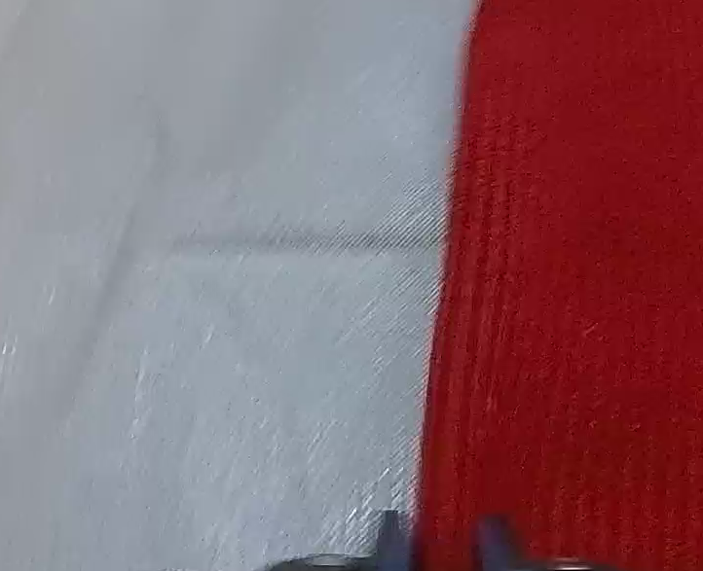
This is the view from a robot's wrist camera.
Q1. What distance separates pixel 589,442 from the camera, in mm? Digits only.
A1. 143

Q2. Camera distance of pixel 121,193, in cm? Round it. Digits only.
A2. 22

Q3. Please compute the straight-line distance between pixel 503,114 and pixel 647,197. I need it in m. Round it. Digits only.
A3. 0.05

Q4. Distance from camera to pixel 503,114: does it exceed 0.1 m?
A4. yes

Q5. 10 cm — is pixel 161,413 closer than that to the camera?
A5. no

